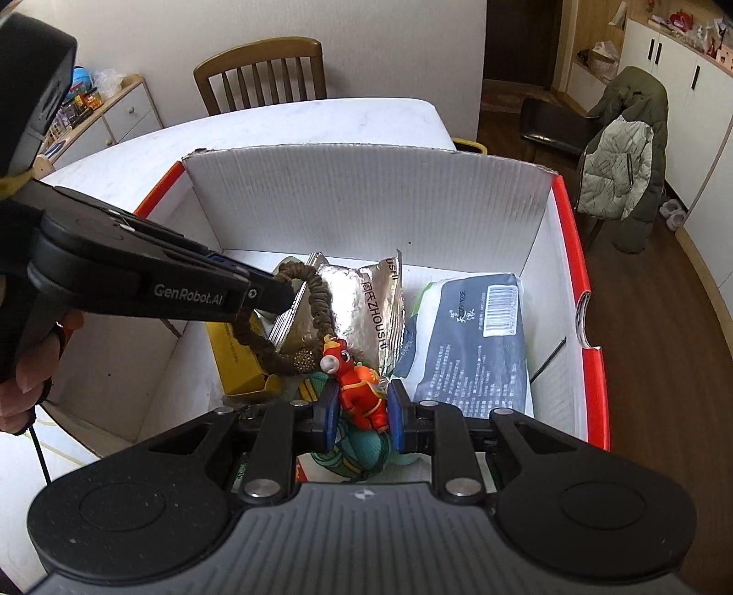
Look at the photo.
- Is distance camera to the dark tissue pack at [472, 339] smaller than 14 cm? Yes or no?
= No
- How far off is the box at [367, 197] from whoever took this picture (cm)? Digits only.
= 23.4
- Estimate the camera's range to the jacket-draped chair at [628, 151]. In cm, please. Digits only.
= 74.9
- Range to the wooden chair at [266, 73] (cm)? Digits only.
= 93.0
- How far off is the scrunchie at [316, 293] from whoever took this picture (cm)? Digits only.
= 22.5
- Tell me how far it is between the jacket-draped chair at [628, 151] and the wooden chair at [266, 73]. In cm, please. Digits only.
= 120.4
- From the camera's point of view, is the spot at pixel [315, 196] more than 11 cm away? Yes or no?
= Yes
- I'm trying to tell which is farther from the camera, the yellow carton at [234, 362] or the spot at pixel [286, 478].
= yellow carton at [234, 362]
